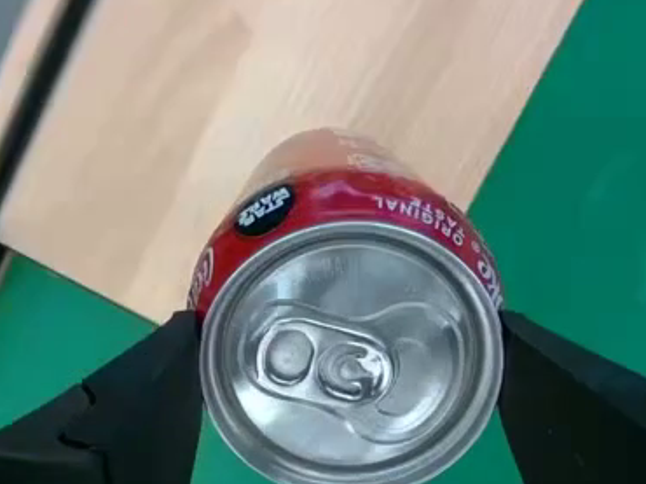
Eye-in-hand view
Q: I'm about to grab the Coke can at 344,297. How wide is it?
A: ~2.5 inches
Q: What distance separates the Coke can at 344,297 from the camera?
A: ~4.1 inches
